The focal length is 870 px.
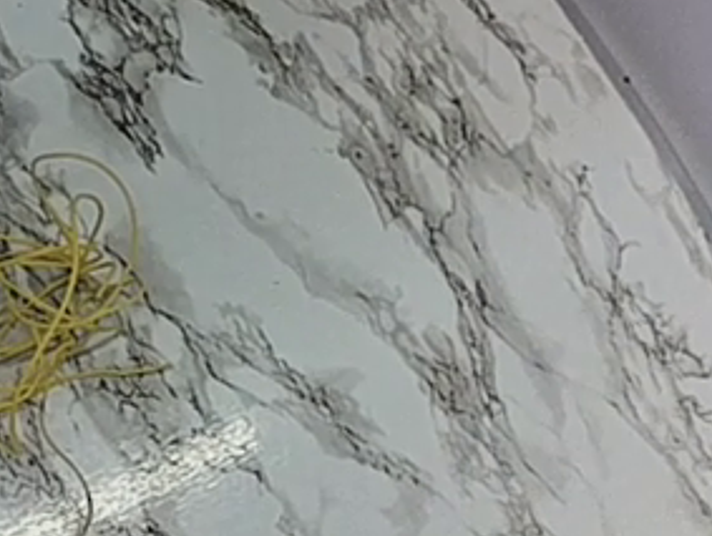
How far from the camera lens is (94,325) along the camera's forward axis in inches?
14.01

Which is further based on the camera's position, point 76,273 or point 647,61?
point 647,61

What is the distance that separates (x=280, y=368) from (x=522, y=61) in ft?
0.858

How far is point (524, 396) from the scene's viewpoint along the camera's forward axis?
17.19 inches

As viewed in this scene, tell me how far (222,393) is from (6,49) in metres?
0.195

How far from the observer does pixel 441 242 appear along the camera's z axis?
0.449m

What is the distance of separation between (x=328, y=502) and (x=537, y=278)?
17.3 cm

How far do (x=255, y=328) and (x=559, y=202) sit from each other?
0.206 meters

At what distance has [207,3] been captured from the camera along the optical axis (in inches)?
17.45

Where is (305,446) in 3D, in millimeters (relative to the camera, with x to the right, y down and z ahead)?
(-21, 78, 378)

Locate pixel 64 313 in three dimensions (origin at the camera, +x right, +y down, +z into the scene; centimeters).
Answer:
(-12.2, 2.0, 35.1)

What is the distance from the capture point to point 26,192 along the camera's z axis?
0.363 meters

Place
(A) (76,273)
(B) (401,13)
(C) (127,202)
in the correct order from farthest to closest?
1. (B) (401,13)
2. (C) (127,202)
3. (A) (76,273)

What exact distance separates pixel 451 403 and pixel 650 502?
0.136m

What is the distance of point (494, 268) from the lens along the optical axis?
1.503 feet

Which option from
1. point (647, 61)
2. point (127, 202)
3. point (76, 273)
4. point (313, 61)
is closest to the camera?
point (76, 273)

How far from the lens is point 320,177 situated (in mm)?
432

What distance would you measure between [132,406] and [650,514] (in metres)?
0.282

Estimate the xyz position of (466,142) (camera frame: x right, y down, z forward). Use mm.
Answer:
(63, -69, 482)

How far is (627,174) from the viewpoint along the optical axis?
53.0 centimetres

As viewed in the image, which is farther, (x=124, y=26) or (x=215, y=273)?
(x=124, y=26)

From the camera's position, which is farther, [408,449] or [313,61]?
[313,61]

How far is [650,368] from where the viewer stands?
1.580ft
